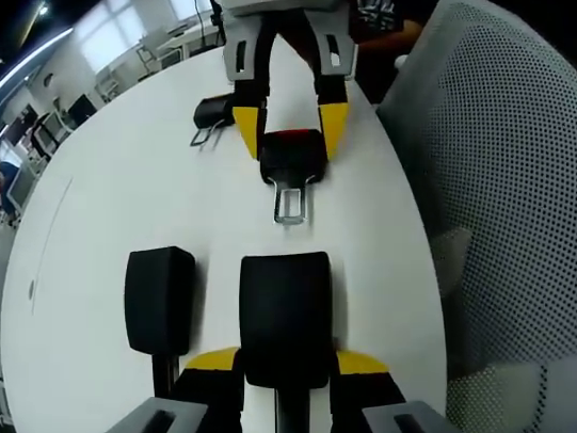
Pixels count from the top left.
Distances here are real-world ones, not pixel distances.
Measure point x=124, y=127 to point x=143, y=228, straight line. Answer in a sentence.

Measured point to point, point x=124, y=127 and point x=143, y=228 are 0.276 m apart.

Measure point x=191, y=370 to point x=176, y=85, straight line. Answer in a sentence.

Measured point to point, point x=191, y=370 and point x=176, y=85 are 0.463 m apart.

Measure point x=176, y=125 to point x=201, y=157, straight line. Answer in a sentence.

Measured point to point, point x=176, y=125 and point x=201, y=157 are 0.099 m apart.

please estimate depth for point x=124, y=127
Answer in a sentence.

From where the picture was taken, point x=124, y=127 is about 0.313 m away.

